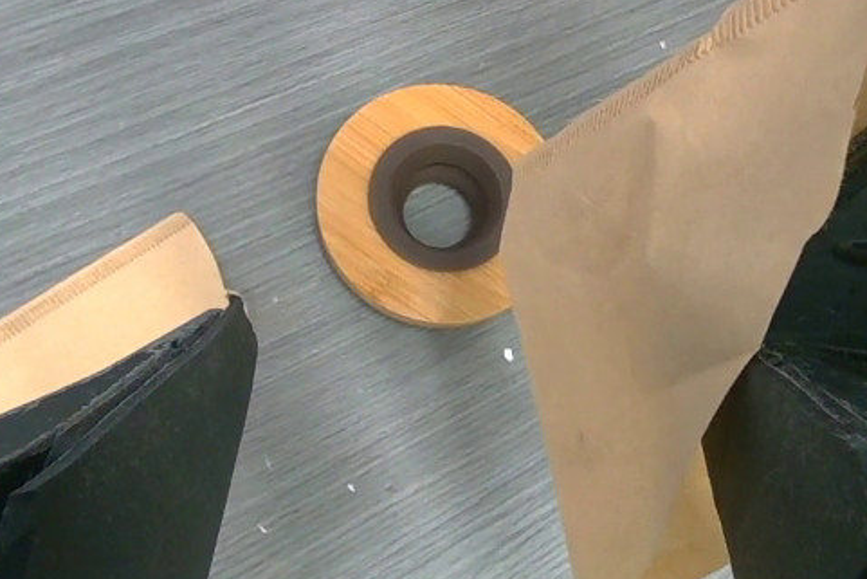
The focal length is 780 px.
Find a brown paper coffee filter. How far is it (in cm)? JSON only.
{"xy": [150, 287], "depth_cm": 29.8}
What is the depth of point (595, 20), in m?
0.378
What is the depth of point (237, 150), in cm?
32.2
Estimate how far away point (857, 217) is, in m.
0.128
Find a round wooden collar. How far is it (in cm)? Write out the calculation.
Pixel: (437, 134)
Edge pixels: (399, 318), (443, 84)
Size in the image = sqrt((443 - 399)^2 + (318 - 84)^2) = 238 px
Real size ≈ 9.9 cm
Distance from the camera = focal length * real size / size in the image = 780 * 9.9 / 238 = 32.4 cm
